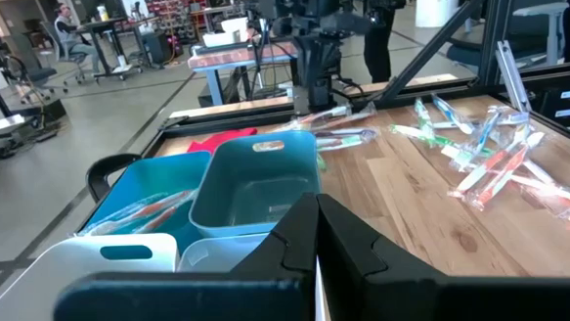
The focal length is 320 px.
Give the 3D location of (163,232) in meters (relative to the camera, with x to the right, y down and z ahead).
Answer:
(-0.162, 0.096, 0.424)

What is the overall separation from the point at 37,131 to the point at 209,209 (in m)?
4.05

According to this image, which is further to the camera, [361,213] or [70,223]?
[70,223]

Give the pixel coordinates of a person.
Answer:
[67,28]

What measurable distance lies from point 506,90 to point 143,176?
2.589 feet

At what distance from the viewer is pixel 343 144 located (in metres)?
0.58

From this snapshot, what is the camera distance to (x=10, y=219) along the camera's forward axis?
2074mm

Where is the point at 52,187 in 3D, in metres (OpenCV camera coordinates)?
(-1.770, 0.204, 2.392)

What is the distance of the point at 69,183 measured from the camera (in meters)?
2.41

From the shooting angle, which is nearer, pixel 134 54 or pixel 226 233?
pixel 226 233

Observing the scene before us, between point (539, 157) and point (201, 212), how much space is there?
1.643 feet

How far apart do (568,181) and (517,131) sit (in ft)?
0.37

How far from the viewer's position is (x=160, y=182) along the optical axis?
0.51 metres

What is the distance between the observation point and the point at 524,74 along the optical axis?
29.66 inches

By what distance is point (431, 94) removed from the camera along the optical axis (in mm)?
721

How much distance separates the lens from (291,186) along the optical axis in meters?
0.51

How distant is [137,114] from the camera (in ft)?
11.71

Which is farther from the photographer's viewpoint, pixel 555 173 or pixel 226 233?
pixel 555 173
